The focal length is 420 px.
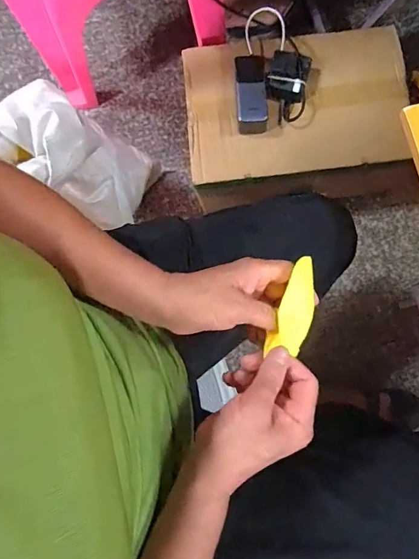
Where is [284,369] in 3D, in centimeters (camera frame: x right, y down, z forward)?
(6.2, 7.1, 33.8)

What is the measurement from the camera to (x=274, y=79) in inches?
28.25

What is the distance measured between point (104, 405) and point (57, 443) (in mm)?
47

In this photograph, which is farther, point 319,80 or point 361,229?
point 361,229

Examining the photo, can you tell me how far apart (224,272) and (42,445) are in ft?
0.569

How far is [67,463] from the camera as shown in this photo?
0.236 m

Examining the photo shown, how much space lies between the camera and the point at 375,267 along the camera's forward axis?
0.858 metres

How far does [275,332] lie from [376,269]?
0.585 meters

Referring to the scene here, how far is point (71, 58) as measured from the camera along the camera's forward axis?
881 mm

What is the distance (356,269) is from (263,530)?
50.6 cm

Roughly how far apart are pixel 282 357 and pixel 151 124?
77.0 centimetres

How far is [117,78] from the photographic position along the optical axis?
978 millimetres

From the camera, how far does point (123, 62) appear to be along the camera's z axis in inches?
39.29

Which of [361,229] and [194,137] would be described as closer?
[194,137]

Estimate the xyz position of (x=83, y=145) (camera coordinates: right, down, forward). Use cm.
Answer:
(-19.3, -21.2, 65.6)

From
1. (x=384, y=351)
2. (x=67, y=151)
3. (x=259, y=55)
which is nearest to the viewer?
(x=67, y=151)

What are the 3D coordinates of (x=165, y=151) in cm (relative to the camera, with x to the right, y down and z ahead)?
(-9.6, -29.5, 94.2)

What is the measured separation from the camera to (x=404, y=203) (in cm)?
86.1

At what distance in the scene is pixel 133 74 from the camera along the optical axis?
3.198 ft

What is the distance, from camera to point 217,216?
2.490ft

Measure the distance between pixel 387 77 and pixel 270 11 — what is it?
25.4 cm

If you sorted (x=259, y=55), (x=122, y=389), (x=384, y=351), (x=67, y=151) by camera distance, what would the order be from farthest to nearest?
(x=384, y=351) > (x=259, y=55) > (x=67, y=151) > (x=122, y=389)
